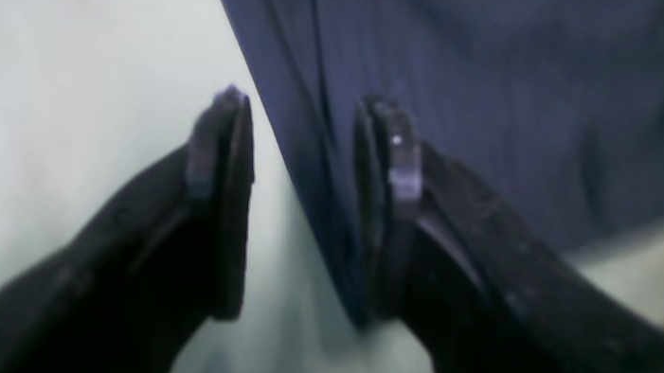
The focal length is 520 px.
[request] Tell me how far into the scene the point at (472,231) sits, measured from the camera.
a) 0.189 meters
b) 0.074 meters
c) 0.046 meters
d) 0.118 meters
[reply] b
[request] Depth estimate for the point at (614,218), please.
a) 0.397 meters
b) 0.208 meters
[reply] b
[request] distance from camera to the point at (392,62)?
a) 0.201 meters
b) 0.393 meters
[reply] a
